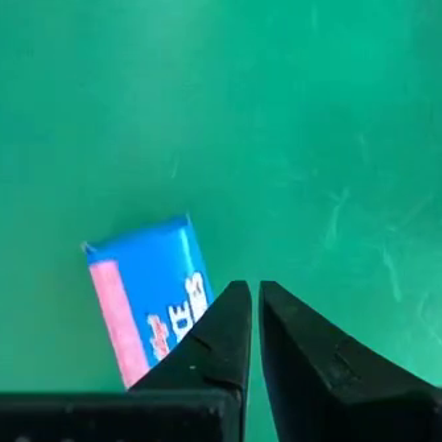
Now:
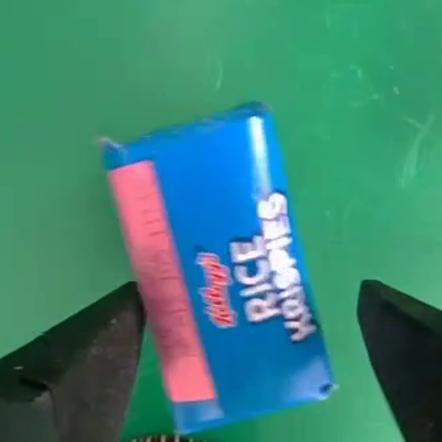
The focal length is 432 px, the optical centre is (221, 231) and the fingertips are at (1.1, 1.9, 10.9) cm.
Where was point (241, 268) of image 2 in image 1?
[176, 324]
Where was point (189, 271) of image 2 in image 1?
[142, 328]
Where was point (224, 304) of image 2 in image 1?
[166, 348]
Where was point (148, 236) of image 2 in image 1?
[114, 307]
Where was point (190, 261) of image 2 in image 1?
[142, 322]
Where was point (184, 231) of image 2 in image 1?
[137, 303]
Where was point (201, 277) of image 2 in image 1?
[150, 332]
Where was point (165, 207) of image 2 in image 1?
[124, 289]
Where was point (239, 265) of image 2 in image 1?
[175, 323]
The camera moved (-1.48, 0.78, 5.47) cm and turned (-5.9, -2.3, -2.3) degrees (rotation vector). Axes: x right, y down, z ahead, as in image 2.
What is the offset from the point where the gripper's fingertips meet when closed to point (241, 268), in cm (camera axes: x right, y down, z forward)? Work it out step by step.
Match in image 1: (176, 324)
Lens distortion: small
With the camera's turn undone = (176, 324) rotated by (5.9, 2.3, 2.3) degrees = (191, 277)
Shift in x = 191 - 241 = -50 px
Pixels from centre = 191 - 221 = -30 px
Depth = (focal length * move right - pixels from centre * move ahead) / shift = (432 * (-1.48) - (-30) * 5.47) / (-50) = (-639.36 - (-164.1)) / (-50) = -475.26 / (-50) = 9.5 cm
Right of the camera = (x - centre x) * depth / focal length = (241 - 221) * 9.5 / 432 = 0.4 cm
Down from the camera = (y - centre y) * depth / focal length = (268 - 231) * 9.5 / 432 = 0.8 cm
From the fingertips = (right, down, depth) - fingertips = (0.4, 0.8, 9.5) - (1.1, 1.9, 10.9) = (-0.7, -1.1, -1.4) cm
Between the fingers? maybe
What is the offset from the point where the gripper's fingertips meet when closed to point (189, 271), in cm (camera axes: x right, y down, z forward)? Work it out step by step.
Match in image 1: (142, 328)
Lens distortion: small
With the camera's turn undone = (142, 328) rotated by (5.9, 2.3, 2.3) degrees = (158, 279)
Shift in x = 158 - 189 = -31 px
Pixels from centre = 158 - 221 = -63 px
Depth = (focal length * move right - pixels from centre * move ahead) / shift = (432 * (-1.48) - (-63) * 5.47) / (-31) = (-639.36 - (-344.61)) / (-31) = -294.75 / (-31) = 9.5 cm
Right of the camera = (x - centre x) * depth / focal length = (189 - 221) * 9.5 / 432 = -0.7 cm
Down from the camera = (y - centre y) * depth / focal length = (271 - 231) * 9.5 / 432 = 0.9 cm
From the fingertips = (right, down, depth) - fingertips = (-0.7, 0.9, 9.5) - (1.1, 1.9, 10.9) = (-1.8, -1.0, -1.4) cm
Between the fingers? maybe
